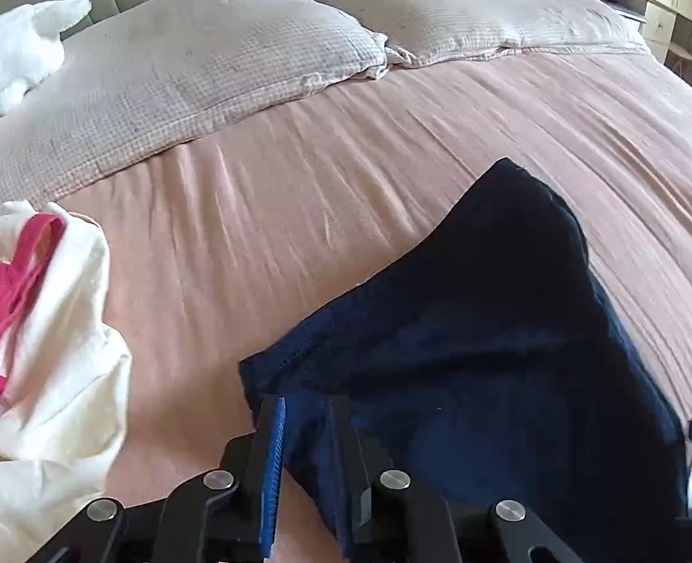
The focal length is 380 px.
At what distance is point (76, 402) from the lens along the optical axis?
14.9 centimetres

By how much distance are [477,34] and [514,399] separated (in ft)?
1.335

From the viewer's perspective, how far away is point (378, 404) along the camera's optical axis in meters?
0.178

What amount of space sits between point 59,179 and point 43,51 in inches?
10.43

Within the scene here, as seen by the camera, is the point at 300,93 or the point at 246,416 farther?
the point at 300,93

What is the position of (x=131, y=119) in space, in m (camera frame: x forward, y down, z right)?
(0.278, -0.148, -0.185)

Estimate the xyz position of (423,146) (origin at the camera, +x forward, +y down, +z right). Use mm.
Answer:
(285, -107, 62)

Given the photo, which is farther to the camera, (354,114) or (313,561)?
(354,114)

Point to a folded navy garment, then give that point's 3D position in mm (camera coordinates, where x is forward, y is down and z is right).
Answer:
[494,348], at (191, 34, 81)

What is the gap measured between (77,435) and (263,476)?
0.132 m

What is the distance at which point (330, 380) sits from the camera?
0.598 ft

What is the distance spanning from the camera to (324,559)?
0.135 meters

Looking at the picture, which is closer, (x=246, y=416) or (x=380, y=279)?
(x=246, y=416)

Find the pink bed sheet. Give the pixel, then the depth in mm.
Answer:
(246, 229), 244 mm

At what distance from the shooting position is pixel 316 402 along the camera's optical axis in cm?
17.9

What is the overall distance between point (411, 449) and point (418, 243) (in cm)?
12.2

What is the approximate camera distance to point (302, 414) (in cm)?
17.6

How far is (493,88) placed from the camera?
0.347 m

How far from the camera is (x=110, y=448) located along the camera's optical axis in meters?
0.145
